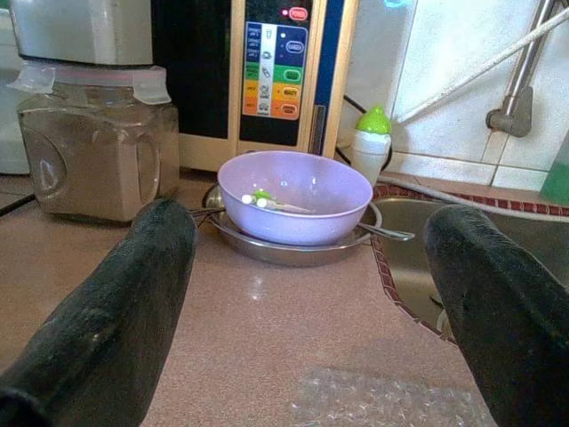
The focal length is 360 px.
From the camera's point of view, is the point at (462, 388) more than 0.1 m away?
=> Yep
Give the depth of the point at (98, 166) relative to the camera. Give it in m. Leave out the unit.
=> 0.312
What's the depth of the point at (468, 55) in this frame (m)? Leave out the unit.
=> 0.529
how far past the point at (405, 312) is the point at (476, 83), depth-wise
Give it in m. Leave out the unit.
=> 0.266
